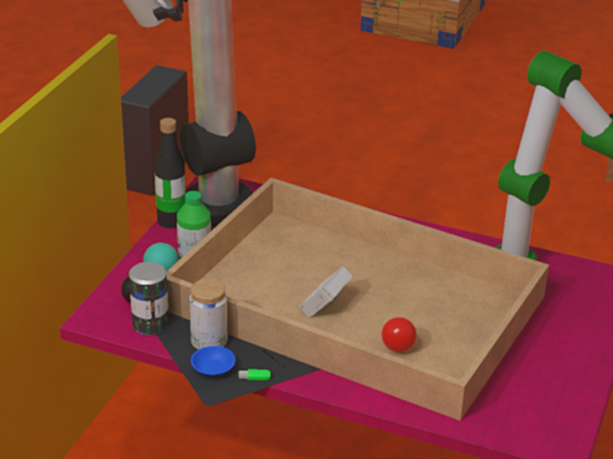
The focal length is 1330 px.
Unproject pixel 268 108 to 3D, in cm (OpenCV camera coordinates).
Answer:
(-12.5, -40.0, 439.2)

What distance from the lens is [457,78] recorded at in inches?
180.99

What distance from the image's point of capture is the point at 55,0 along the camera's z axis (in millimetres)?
5053

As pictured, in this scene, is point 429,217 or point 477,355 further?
point 429,217

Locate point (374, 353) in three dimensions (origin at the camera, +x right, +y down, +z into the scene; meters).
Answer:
(0.115, 0.210, 2.258)

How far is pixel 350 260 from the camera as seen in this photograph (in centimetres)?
260.5

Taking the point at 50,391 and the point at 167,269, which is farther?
the point at 50,391

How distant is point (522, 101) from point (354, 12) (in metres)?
0.867

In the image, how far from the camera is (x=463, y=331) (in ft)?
7.969

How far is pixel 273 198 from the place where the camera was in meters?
2.724

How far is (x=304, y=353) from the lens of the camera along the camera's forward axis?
7.671 ft

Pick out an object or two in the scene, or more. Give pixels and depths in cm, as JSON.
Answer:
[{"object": "ball", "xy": [162, 255], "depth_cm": 250.9}, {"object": "bottle", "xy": [169, 176], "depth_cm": 262.0}]

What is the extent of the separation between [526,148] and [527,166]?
0.113 feet

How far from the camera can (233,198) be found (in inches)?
106.61

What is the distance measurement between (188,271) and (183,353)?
0.188 meters

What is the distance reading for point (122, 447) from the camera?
305.2 centimetres

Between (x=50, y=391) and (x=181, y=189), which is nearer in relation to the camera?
(x=181, y=189)

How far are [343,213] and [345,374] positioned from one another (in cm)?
44.2
